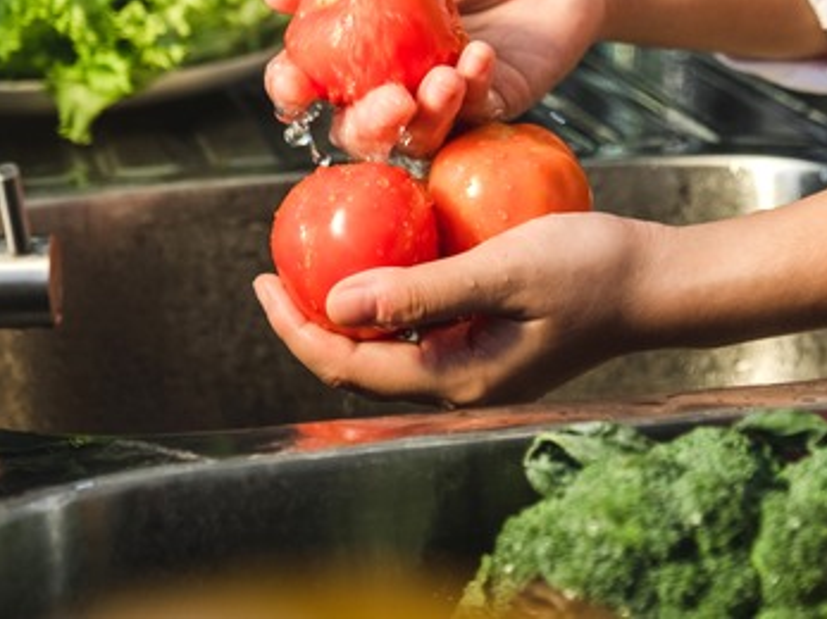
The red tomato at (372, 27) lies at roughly 4.6 feet from the camera.
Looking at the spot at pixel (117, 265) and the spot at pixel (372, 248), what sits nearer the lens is the spot at pixel (372, 248).
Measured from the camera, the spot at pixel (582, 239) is 4.3 feet away.
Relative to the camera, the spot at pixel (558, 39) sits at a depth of 5.0 feet.
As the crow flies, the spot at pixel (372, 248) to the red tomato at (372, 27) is 0.4 feet.
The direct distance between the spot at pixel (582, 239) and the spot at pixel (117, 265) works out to 1.2 feet.
